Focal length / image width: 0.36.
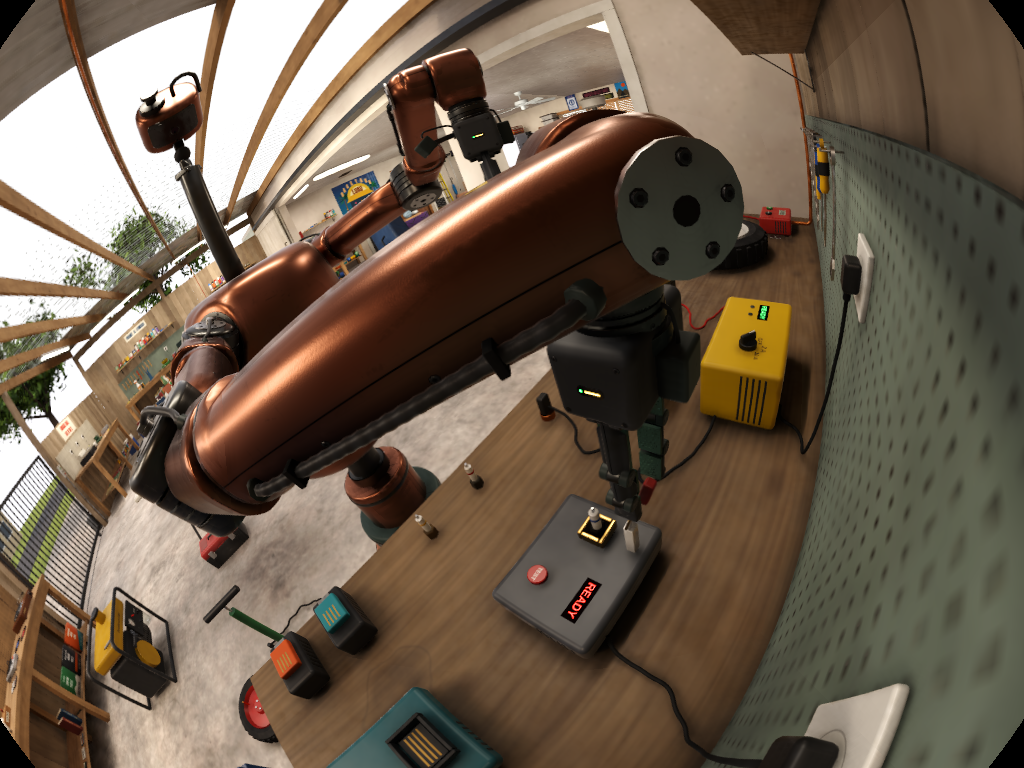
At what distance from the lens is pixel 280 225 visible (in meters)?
5.689

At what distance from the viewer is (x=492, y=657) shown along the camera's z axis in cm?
41.6

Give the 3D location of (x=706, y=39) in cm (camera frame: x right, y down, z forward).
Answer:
(94.1, -166.6, 104.1)

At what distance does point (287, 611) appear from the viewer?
4.832 feet

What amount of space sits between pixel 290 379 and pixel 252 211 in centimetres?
984.5

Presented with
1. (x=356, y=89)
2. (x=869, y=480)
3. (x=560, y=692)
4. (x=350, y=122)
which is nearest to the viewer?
(x=869, y=480)

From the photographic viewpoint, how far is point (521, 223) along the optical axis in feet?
0.319

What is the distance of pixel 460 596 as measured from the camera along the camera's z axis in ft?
1.674

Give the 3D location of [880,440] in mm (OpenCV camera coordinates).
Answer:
(287, 44, 182)

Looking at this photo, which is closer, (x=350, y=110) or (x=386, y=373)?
(x=386, y=373)

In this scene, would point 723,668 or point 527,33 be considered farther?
point 527,33

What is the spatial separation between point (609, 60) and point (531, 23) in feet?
13.903

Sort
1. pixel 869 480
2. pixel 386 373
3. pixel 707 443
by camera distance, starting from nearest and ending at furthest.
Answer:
1. pixel 386 373
2. pixel 869 480
3. pixel 707 443

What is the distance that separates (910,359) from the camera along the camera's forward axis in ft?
0.465

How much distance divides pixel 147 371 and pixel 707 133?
1039.7 cm

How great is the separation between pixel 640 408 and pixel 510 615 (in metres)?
0.418

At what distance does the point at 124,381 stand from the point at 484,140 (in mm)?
10410

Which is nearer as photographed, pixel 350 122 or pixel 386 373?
pixel 386 373

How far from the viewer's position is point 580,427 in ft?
2.386

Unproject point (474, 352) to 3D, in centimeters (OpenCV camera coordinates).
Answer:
(-1.2, -1.0, 11.6)

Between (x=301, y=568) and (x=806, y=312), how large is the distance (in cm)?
254.3

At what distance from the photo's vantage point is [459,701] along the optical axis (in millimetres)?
369

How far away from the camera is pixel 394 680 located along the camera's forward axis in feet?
1.344
